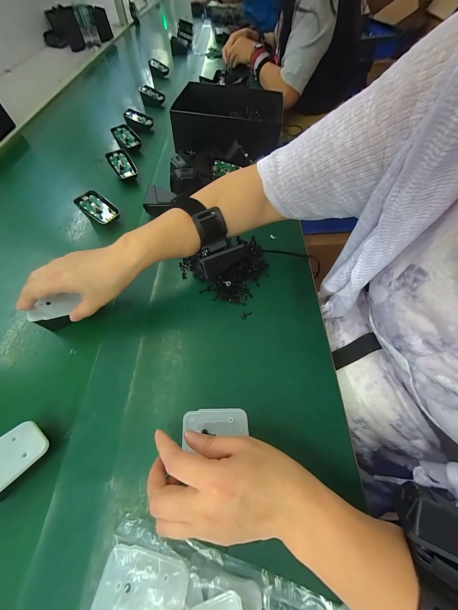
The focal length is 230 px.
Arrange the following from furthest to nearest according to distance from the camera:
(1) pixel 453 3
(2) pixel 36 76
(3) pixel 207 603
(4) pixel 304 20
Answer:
(1) pixel 453 3 > (2) pixel 36 76 > (4) pixel 304 20 > (3) pixel 207 603

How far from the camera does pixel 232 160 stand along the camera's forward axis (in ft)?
1.502

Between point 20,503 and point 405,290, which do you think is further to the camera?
point 20,503

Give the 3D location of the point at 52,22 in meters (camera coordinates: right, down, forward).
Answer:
(-0.698, -1.120, 0.896)

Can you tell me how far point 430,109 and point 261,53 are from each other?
901 mm

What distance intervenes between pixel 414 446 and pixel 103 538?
1.080ft

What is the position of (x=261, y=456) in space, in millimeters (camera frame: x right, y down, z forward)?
(26, 124, 184)

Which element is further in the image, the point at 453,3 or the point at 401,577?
the point at 453,3

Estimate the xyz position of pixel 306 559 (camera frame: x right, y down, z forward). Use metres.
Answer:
(0.057, 0.185, 0.163)

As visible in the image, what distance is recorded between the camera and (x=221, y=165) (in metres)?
0.454

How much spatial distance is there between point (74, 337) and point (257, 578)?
12.46 inches

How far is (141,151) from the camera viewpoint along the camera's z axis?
55.6 cm

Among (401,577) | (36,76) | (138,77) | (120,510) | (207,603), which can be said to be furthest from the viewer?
(138,77)

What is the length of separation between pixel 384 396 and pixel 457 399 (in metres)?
0.109

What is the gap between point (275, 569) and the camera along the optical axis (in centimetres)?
18.4

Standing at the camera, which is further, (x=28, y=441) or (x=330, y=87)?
(x=330, y=87)

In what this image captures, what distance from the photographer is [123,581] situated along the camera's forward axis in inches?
6.97

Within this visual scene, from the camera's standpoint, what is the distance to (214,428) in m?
0.241

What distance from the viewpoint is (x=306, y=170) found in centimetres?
23.2

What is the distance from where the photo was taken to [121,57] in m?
0.980

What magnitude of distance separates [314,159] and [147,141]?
0.541 meters

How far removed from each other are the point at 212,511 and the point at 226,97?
75.2cm

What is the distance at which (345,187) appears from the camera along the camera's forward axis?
0.225 metres
